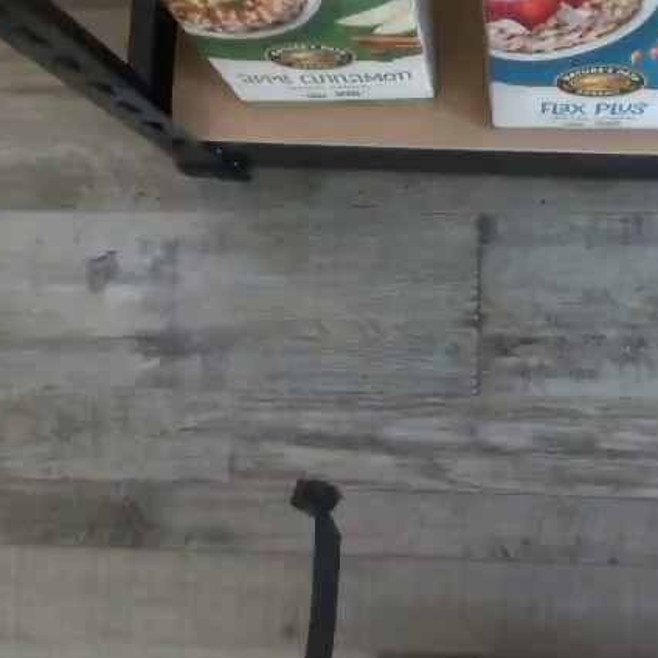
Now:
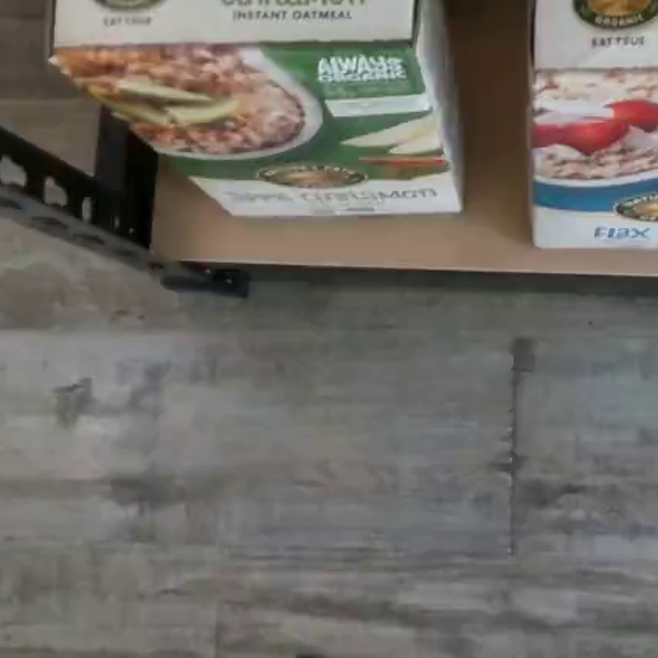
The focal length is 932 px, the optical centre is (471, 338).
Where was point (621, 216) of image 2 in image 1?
[561, 90]
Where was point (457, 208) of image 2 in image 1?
[429, 95]
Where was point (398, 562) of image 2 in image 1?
[381, 403]
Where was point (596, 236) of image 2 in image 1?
[543, 112]
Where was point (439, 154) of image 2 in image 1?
[414, 35]
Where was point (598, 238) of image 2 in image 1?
[544, 114]
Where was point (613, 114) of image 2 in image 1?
out of view
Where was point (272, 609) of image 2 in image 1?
[276, 442]
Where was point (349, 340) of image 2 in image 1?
[339, 218]
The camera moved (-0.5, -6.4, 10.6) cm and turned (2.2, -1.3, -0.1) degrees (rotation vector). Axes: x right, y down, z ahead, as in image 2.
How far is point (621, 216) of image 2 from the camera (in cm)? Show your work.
Same point in image 1: (561, 90)
Lens distortion: small
With the camera's turn undone = (561, 90) rotated by (-2.2, 1.3, 0.1) degrees = (582, 128)
Disparity in y = 128 − 216 = -88 px
Pixels from centre = 128 − 338 = -210 px
Depth = (focal length × move down − pixels from centre × move ahead) / disparity = (932 × (-6.4) − (-210) × 10.6) / (-88) = (-5964.8 − (-2226)) / (-88) = -3738.8 / (-88) = 42.5 cm
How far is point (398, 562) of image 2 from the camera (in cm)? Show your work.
Same point in image 1: (381, 403)
Lens distortion: small
With the camera's turn undone = (381, 403) rotated by (-2.2, 1.3, 0.1) degrees = (402, 439)
Disparity in y = 439 − 562 = -123 px
Pixels from centre = 439 − 338 = 101 px
Depth = (focal length × move down − pixels from centre × move ahead) / disparity = (932 × (-6.4) − 101 × 10.6) / (-123) = (-5964.8 − 1070.6) / (-123) = -7035.4 / (-123) = 57.2 cm
